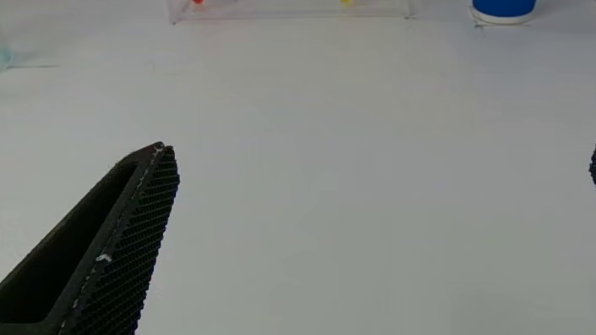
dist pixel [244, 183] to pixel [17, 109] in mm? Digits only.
211

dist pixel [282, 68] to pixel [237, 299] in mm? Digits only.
242

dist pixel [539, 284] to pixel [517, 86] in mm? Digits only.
202

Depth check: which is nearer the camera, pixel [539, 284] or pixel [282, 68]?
pixel [539, 284]

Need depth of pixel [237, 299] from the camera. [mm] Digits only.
273

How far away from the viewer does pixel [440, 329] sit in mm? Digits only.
248

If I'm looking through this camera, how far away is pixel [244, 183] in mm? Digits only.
346

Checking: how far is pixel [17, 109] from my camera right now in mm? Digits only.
440

